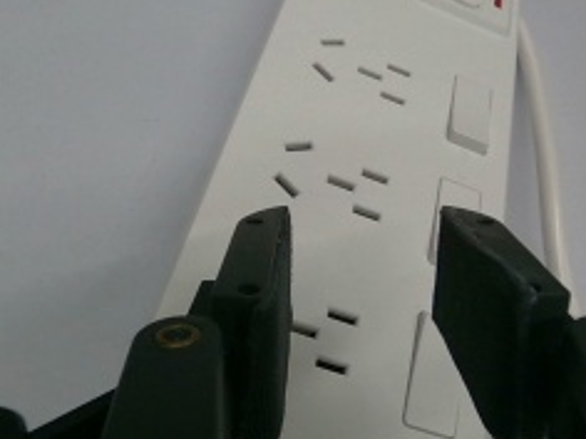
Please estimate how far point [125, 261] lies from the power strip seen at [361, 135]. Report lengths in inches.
3.2 inches
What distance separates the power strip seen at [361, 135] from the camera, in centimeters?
16.8 centimeters
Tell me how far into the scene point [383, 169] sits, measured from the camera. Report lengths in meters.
0.163 meters
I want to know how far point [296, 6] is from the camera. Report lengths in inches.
7.4 inches
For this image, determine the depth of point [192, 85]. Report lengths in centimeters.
19.6 centimeters
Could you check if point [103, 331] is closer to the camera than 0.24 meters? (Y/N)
Y
